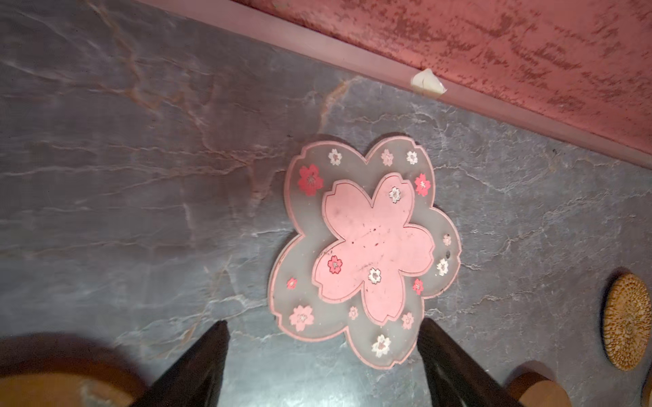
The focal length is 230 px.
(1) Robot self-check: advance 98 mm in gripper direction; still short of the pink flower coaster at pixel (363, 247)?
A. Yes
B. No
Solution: B.
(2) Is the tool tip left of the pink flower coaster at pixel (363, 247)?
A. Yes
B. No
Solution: A.
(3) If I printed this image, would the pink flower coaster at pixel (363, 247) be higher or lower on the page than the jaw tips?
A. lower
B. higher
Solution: B.
